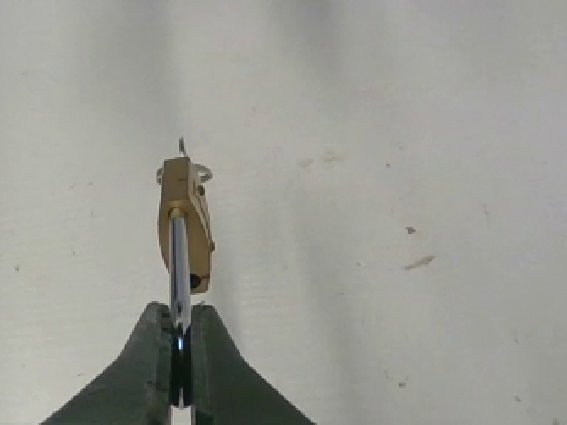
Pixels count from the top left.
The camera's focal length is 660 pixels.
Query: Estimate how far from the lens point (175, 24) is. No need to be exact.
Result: 370 millimetres
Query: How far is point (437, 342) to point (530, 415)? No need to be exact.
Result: 47 millimetres
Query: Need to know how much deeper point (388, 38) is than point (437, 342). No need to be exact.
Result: 66 millimetres
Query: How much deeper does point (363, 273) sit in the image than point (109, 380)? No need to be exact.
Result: 217 millimetres
